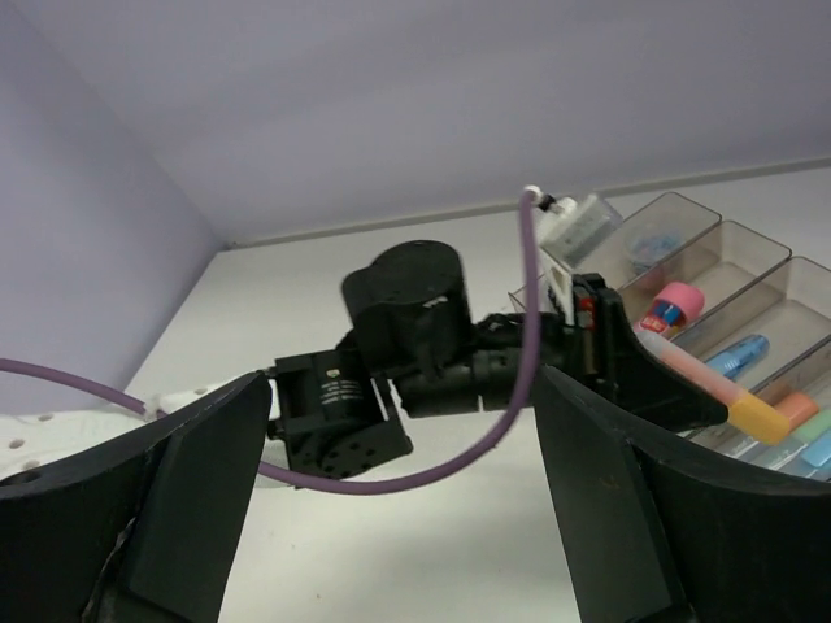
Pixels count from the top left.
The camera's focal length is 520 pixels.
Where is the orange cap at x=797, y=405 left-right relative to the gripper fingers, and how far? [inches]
Roughly 12.4 inches right.

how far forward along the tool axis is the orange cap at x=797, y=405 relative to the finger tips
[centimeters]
It's 12.7 centimeters.

